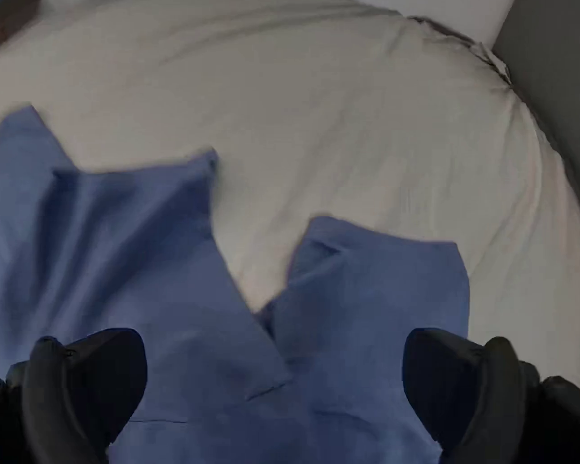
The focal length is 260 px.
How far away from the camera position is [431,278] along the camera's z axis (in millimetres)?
174

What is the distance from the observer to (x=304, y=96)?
0.818 ft

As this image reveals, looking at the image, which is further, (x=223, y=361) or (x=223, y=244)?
(x=223, y=244)

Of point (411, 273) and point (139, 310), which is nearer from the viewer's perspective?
point (139, 310)

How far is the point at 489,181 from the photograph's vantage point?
0.783 ft

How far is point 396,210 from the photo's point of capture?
0.648 feet

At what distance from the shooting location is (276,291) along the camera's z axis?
15.6cm

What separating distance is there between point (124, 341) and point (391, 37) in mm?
628

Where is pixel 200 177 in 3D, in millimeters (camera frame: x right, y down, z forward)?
(-66, -40, 177)

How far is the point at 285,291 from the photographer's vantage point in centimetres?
15.5

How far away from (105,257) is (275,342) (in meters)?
0.121

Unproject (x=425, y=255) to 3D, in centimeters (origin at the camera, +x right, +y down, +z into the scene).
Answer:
(10.6, 1.9, 18.2)

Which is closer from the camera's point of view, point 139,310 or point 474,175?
point 139,310

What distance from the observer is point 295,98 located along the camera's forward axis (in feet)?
0.804

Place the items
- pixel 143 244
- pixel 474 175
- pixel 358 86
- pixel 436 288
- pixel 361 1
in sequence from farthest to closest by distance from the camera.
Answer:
pixel 361 1, pixel 358 86, pixel 474 175, pixel 436 288, pixel 143 244

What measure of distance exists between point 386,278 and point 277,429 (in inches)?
4.73

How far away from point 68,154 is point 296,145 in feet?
0.728

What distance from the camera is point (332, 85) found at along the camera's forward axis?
26.8 cm

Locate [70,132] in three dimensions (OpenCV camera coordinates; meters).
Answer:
(-0.231, -0.103, 0.188)

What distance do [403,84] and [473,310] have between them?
30.3 cm

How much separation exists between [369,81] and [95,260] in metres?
0.354

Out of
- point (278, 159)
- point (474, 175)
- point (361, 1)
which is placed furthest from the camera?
point (361, 1)

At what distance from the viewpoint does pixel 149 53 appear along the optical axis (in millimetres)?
268
